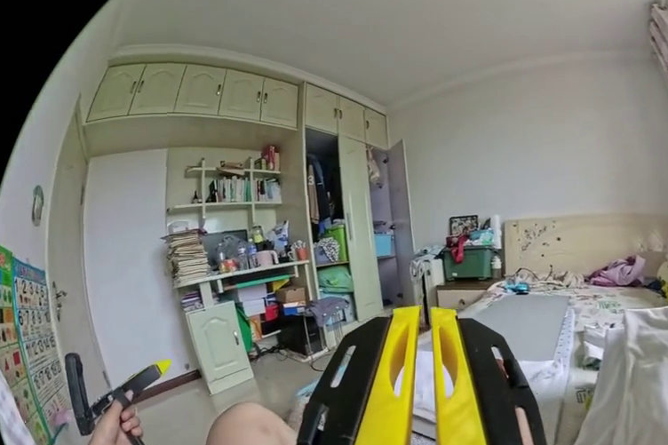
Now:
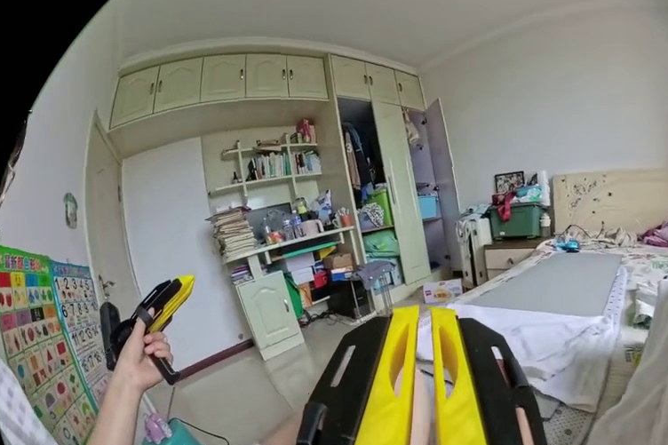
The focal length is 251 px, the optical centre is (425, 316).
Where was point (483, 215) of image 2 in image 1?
[437, 256]
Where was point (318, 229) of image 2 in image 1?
[273, 260]
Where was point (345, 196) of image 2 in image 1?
[302, 229]
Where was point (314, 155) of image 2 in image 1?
[276, 184]
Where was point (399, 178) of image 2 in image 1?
[357, 215]
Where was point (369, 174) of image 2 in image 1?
[329, 209]
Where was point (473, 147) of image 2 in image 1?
[432, 188]
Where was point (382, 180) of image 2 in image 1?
[340, 216]
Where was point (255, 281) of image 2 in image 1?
[205, 309]
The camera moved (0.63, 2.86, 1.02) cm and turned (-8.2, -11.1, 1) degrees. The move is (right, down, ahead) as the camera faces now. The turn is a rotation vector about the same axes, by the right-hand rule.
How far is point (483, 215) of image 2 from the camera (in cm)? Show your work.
Match in image 1: (437, 256)
Lens distortion: small
Corrected for the turn = (437, 256) rotated by (8.2, 11.1, -1) degrees = (487, 213)
Disparity in x = 487 − 483 = 4 px, too small to triangulate
Depth by eye ≈ 235.7 cm
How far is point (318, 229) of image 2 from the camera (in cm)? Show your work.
Match in image 1: (273, 260)
Lens distortion: too large to triangulate
Depth by eye ≈ 212.1 cm
